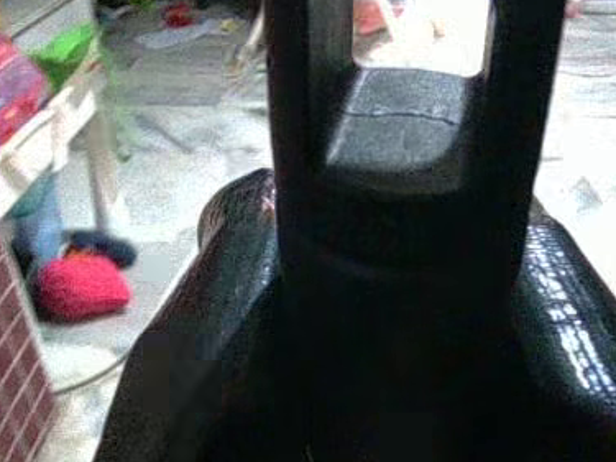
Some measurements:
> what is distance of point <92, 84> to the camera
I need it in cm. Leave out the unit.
115.8
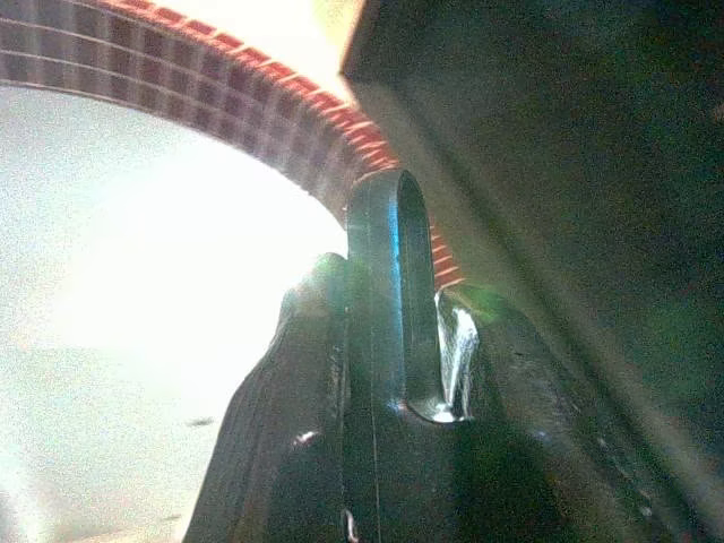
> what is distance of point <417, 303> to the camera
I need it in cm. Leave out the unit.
8.1
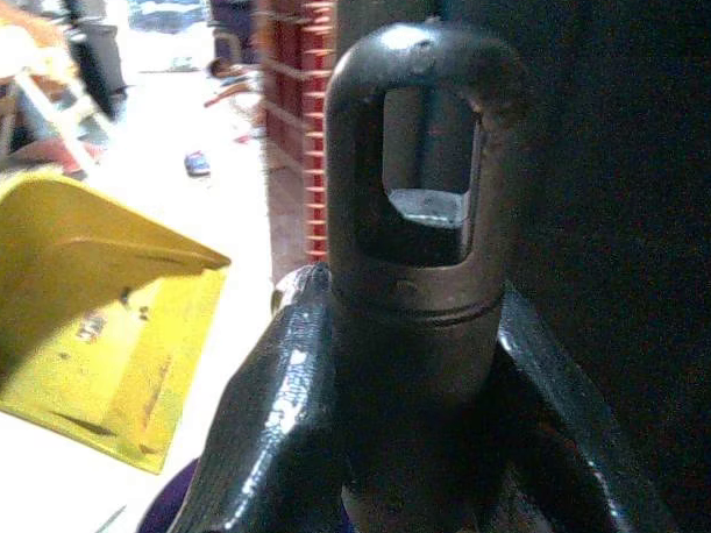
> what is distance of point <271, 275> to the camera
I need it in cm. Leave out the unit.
65.6
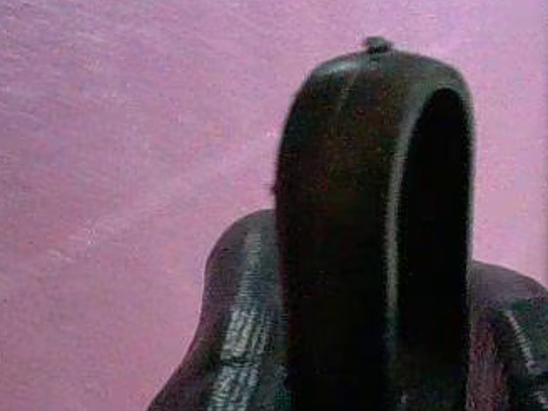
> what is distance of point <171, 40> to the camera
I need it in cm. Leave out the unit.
19.3
